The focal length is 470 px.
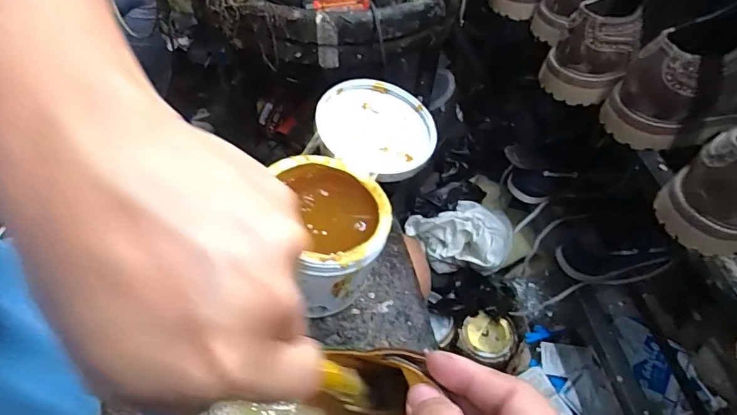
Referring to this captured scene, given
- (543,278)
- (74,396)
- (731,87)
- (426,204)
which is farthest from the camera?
(426,204)

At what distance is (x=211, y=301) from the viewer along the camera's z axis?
143 mm

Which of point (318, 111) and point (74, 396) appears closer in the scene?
point (74, 396)

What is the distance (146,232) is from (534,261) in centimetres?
72.9

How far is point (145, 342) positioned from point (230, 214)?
0.05m

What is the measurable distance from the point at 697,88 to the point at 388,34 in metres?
0.34

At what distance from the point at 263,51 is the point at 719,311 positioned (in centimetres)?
72.6

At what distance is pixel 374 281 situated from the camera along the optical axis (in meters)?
0.42

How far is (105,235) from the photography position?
138 millimetres

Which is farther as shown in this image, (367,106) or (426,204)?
(426,204)

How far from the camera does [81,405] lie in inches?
10.14

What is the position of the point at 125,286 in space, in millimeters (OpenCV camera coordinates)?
(-71, 23, 138)

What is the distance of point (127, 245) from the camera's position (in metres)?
0.14

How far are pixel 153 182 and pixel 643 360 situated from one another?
780 mm

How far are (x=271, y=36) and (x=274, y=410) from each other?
45.8 cm

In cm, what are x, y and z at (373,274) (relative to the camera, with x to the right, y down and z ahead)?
(0.4, 6.1, 42.6)

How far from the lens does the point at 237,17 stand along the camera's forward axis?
0.59 metres

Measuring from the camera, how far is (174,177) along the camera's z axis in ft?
0.50

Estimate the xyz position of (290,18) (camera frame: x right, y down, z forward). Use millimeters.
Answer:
(-94, -227, 565)

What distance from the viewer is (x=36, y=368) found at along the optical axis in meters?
0.23

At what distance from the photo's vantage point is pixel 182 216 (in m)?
0.15

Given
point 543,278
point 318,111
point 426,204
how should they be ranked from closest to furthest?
point 318,111
point 543,278
point 426,204

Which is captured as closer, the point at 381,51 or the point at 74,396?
the point at 74,396
